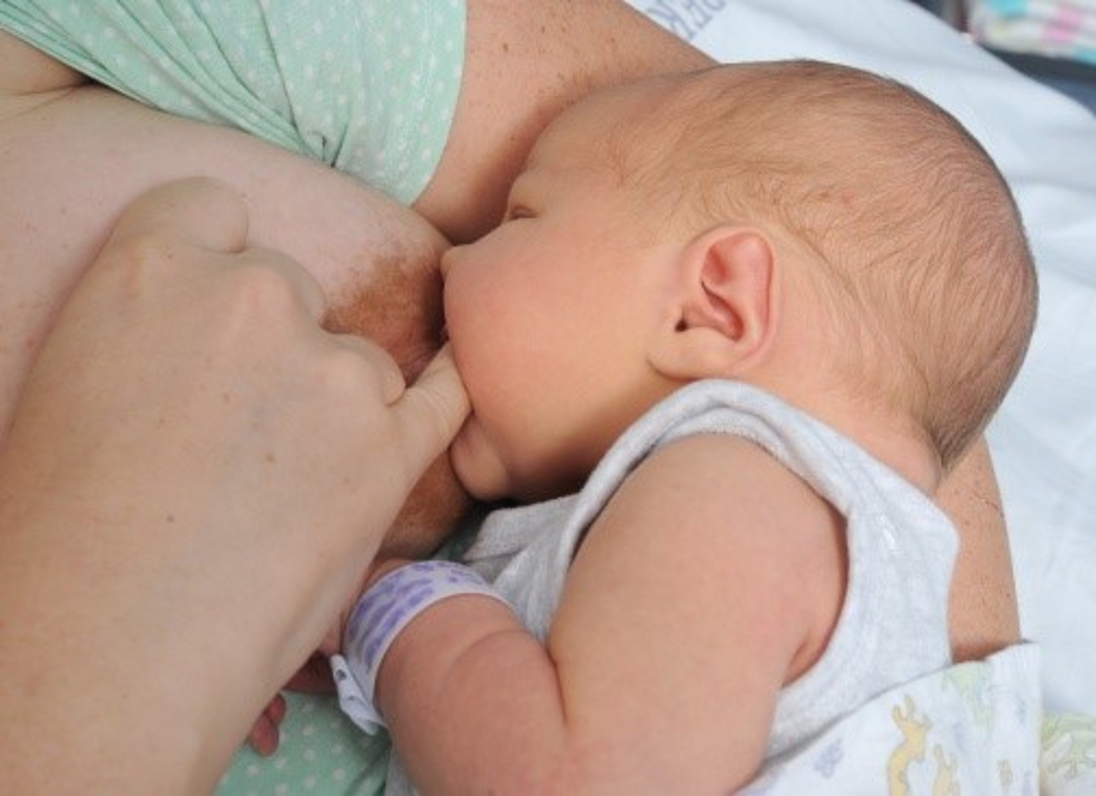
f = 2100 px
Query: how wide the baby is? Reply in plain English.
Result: Something like 12.7 cm.
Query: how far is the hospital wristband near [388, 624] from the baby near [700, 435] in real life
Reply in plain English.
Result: That's roughly 7.9 cm.
